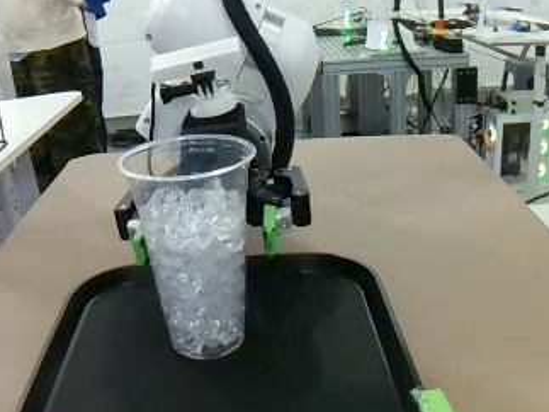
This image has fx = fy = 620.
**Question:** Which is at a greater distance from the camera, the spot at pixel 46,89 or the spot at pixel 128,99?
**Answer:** the spot at pixel 128,99

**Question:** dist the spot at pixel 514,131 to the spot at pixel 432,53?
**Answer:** 1.8 feet

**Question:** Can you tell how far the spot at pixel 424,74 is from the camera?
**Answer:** 7.8 feet

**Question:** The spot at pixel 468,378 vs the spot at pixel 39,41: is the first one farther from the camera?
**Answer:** nope

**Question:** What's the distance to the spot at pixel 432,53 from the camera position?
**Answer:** 7.4 feet

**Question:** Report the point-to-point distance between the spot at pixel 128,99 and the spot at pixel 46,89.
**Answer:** 6.3 feet

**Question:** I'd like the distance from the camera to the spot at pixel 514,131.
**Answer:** 8.2 feet

